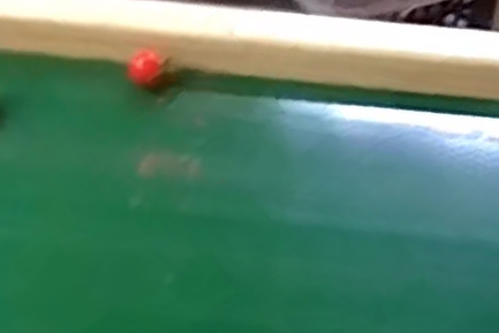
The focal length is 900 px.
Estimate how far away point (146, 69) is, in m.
0.60
